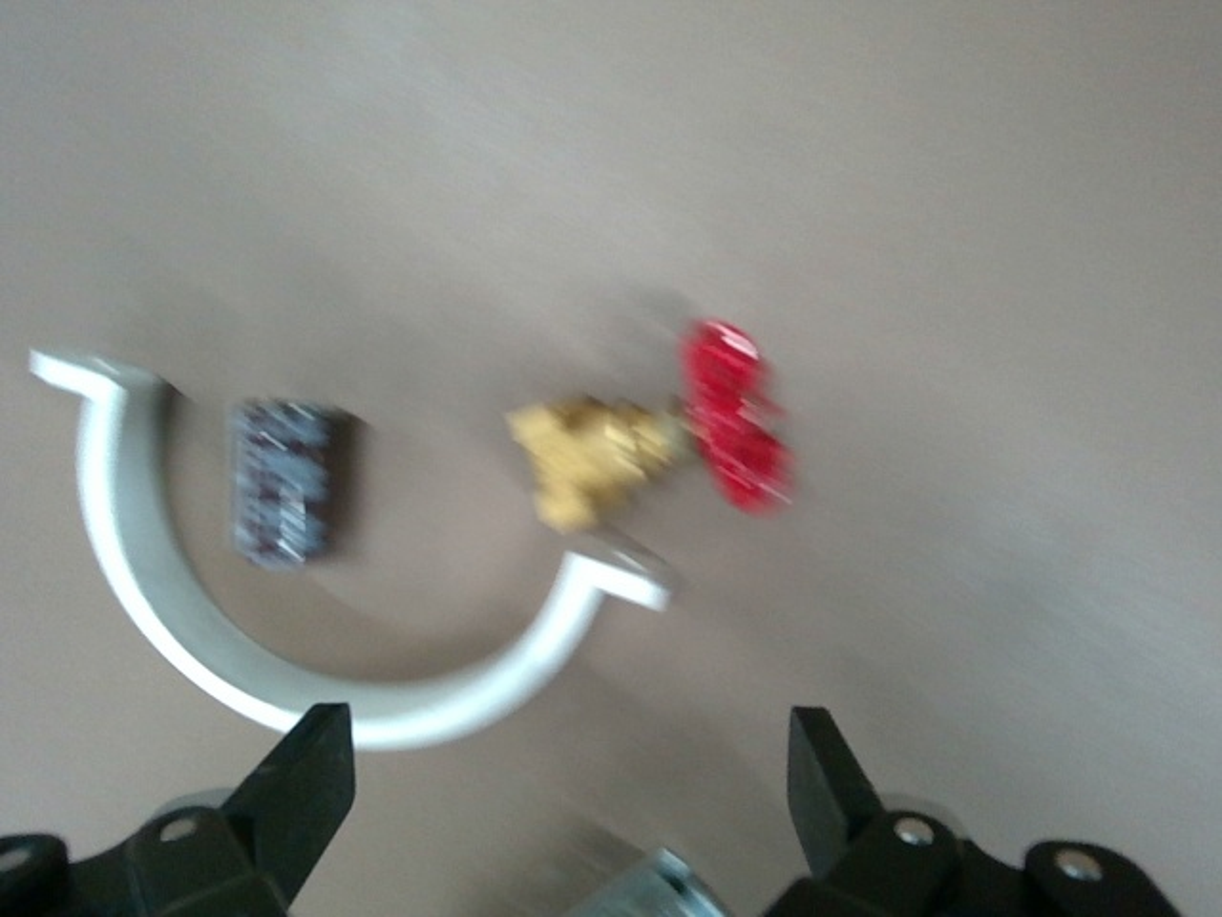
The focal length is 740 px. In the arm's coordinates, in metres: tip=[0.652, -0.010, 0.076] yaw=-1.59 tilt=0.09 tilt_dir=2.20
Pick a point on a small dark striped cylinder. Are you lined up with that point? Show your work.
Small dark striped cylinder: at (287, 478)
Where the gripper would land: (603, 621)
Error right in the picture ~ -0.091 m
Error up in the picture ~ 0.051 m
Picture right, in the arm's axes = (cos(yaw), sin(yaw)) = (cos(-1.59), sin(-1.59)) = (-0.019, -1.000)
Picture up, in the arm's axes = (-sin(yaw), cos(yaw)) = (1.000, -0.019)
Move = error right * picture right + error up * picture up = -0.091 * (-0.019, -1.000) + 0.051 * (1.000, -0.019) = (0.053, 0.090) m
Target = tip + move = (0.652, -0.010) + (0.053, 0.090) = (0.705, 0.080) m
Distance to move = sqrt(0.053**2 + 0.090**2) = 0.104 m
Lined up (within 0.02 m)? 0.104 >= 0.02, so no
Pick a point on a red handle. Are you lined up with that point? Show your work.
Red handle: at (732, 415)
Where the gripper would land: (603, 621)
Error right in the picture ~ 0.038 m
Error up in the picture ~ 0.070 m
Picture right, in the arm's axes = (cos(yaw), sin(yaw)) = (cos(-1.59), sin(-1.59)) = (-0.019, -1.000)
Picture up, in the arm's axes = (-sin(yaw), cos(yaw)) = (1.000, -0.019)
Move = error right * picture right + error up * picture up = 0.038 * (-0.019, -1.000) + 0.070 * (1.000, -0.019) = (0.069, -0.039) m
Target = tip + move = (0.652, -0.010) + (0.069, -0.039) = (0.721, -0.049) m
Distance to move = sqrt(0.069**2 + (-0.039)**2) = 0.079 m
Lined up (within 0.02 m)? 0.079 >= 0.02, so no
